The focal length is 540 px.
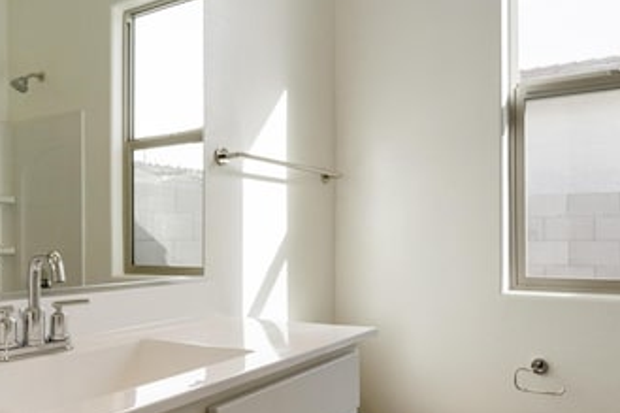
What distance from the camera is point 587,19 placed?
192 centimetres

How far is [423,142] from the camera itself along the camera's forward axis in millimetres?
2093

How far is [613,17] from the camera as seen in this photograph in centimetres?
188

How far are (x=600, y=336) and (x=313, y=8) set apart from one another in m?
1.63

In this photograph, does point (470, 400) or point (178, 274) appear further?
point (470, 400)

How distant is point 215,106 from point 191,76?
4.6 inches

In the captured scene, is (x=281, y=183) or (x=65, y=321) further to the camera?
(x=281, y=183)

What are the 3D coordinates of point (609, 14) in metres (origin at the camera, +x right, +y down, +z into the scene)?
(1.04, -0.66, 1.88)

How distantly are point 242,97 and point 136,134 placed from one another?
17.2 inches

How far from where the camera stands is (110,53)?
146 cm

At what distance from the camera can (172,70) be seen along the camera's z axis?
1602 millimetres

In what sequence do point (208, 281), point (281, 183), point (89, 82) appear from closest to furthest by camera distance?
point (89, 82) → point (208, 281) → point (281, 183)

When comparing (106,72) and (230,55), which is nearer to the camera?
(106,72)

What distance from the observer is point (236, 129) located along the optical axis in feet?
5.93

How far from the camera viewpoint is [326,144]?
228 centimetres

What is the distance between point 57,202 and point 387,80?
4.43ft

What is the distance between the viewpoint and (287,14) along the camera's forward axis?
2.10 meters

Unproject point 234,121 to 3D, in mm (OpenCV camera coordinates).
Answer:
(-234, -261, 1800)

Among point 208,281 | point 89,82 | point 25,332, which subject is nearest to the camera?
point 25,332

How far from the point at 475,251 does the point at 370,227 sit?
1.47 ft

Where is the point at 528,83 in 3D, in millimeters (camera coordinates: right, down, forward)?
(806, -441, 1997)

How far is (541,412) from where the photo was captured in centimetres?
176

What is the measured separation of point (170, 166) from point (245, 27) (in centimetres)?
59
